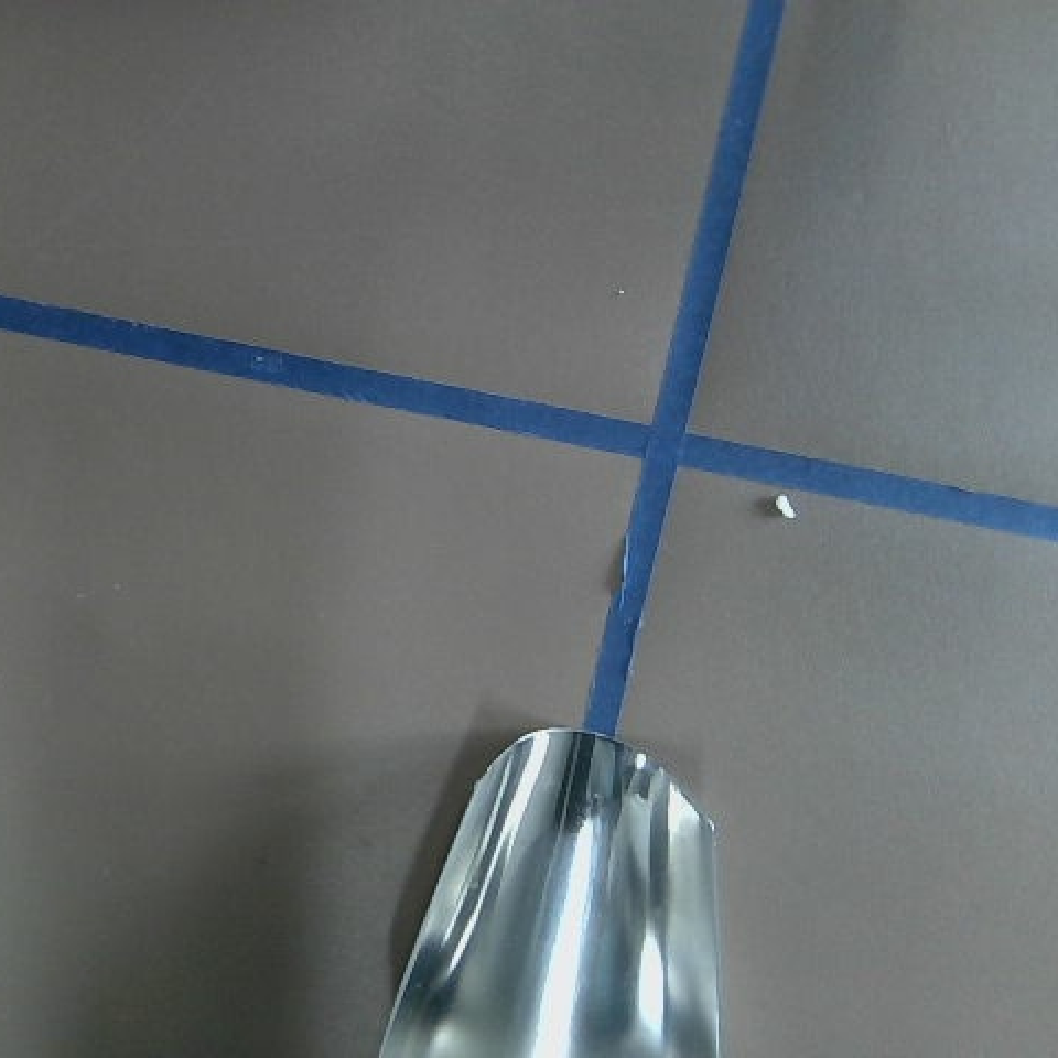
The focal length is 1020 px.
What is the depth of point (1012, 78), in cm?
29.0
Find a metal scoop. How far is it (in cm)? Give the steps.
Pixel: (567, 935)
Opposite edges: (435, 893), (715, 893)
Size in the image = 715 − 435 = 280 px
Real size ≈ 8.3 cm
Depth = focal length × real size ÷ size in the image = 1020 × 8.3 ÷ 280 = 30.2 cm
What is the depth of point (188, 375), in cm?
30.4
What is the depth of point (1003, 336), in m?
0.296
